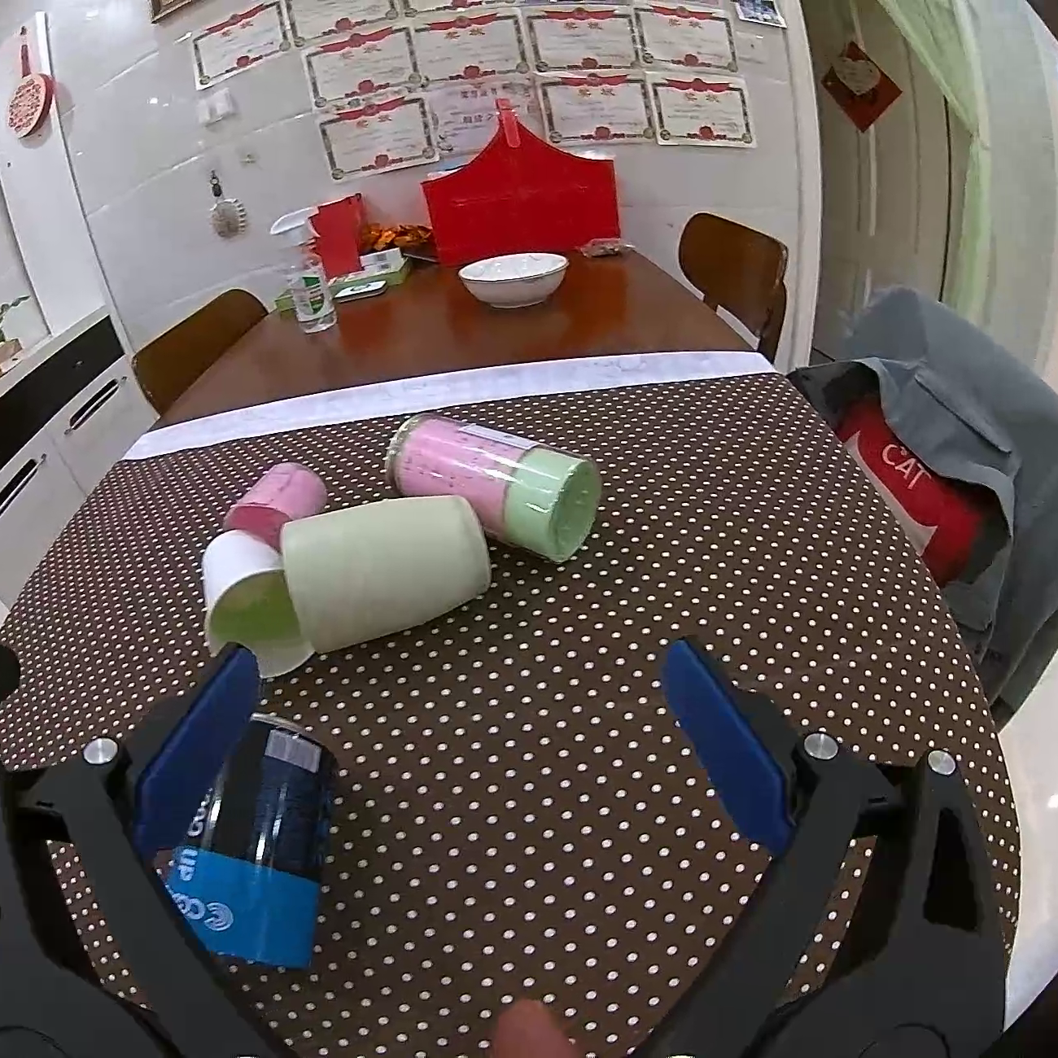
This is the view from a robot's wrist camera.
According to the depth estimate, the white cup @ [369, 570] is 10.3 in from the camera.
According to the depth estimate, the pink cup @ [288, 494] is 13.3 in from the camera.
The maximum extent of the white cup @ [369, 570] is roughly 4.3 in.
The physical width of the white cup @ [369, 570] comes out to 2.9 in.
